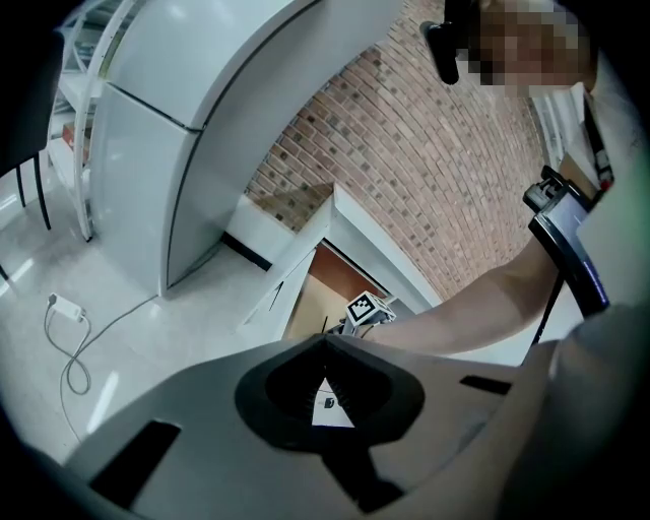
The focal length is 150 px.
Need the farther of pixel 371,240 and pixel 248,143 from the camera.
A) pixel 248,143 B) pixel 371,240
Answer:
A)
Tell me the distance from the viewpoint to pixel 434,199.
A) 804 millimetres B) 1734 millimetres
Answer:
A)
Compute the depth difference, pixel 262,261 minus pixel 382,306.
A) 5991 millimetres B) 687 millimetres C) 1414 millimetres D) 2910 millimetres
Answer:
B)
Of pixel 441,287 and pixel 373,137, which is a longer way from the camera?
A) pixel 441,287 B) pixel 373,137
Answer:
A)
